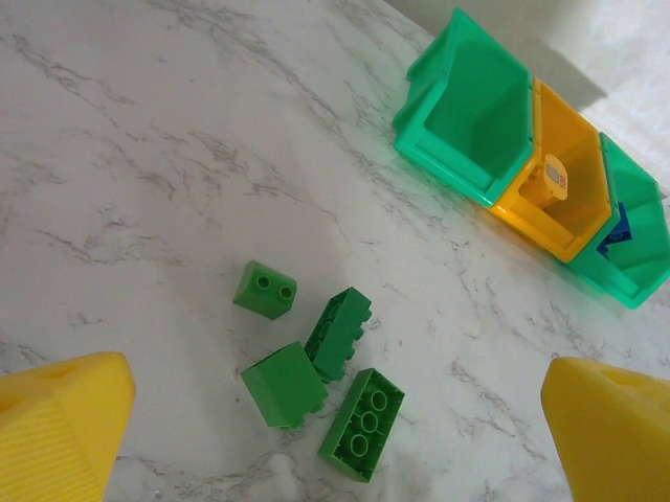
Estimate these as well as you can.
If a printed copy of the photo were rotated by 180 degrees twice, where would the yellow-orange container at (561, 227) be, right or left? Right
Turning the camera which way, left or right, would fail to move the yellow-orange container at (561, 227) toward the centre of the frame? Left
